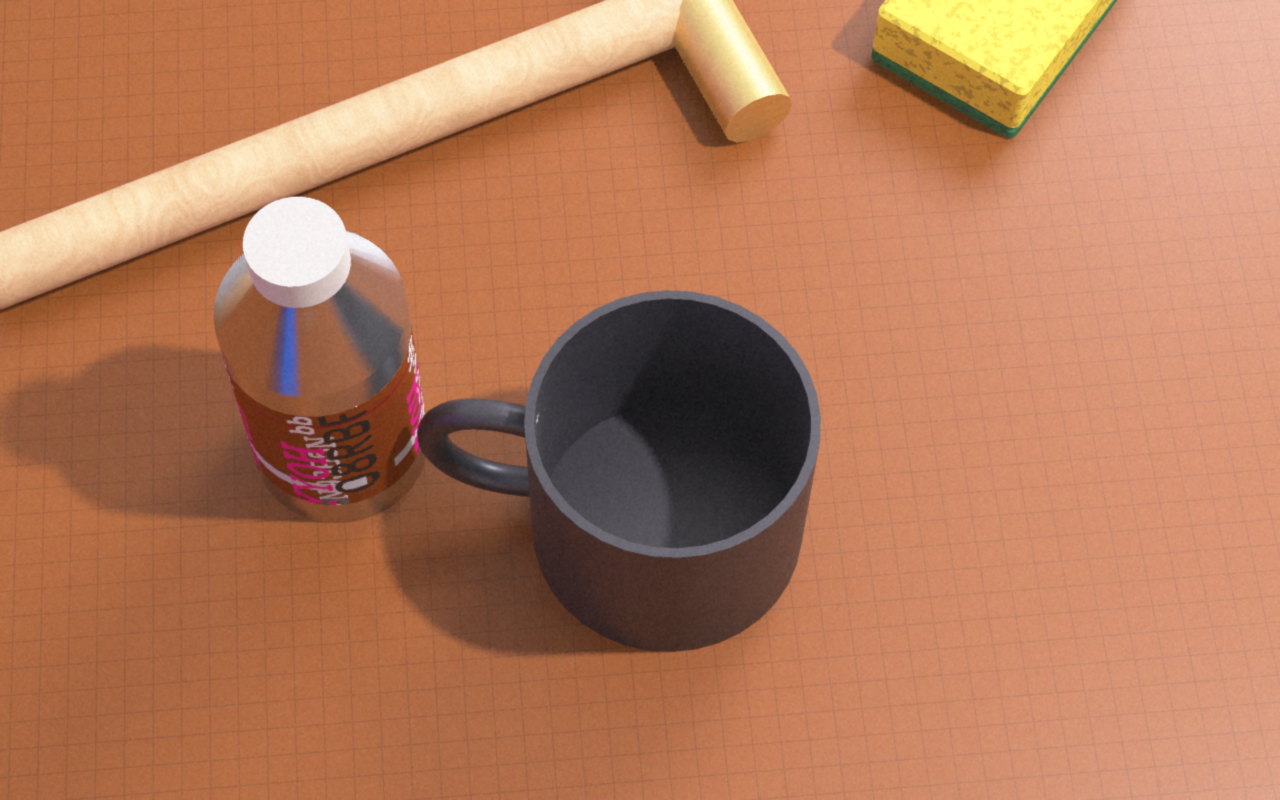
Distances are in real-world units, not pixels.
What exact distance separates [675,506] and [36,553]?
214 mm

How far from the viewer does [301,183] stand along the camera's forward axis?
2.834 ft

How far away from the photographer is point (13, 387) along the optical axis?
0.844 metres

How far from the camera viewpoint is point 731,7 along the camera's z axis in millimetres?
889

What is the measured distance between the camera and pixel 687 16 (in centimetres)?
88.6

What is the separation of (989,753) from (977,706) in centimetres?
1.6

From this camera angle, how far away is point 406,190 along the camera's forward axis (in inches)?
34.65

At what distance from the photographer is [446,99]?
34.24 inches

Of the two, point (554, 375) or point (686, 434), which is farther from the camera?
point (686, 434)

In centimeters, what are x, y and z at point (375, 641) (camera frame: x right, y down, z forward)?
(-8.7, 7.9, 80.4)

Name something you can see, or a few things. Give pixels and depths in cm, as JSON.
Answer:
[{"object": "bottle", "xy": [322, 363], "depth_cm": 73.1}]

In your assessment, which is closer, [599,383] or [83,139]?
[599,383]

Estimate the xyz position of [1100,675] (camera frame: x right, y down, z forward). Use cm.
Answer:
(15.1, 9.0, 80.1)

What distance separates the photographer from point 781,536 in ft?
2.478

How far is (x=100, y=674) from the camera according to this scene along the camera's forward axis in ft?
2.617

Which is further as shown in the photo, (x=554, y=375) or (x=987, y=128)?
(x=987, y=128)

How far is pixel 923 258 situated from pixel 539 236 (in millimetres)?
137

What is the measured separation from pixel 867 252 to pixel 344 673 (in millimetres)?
238
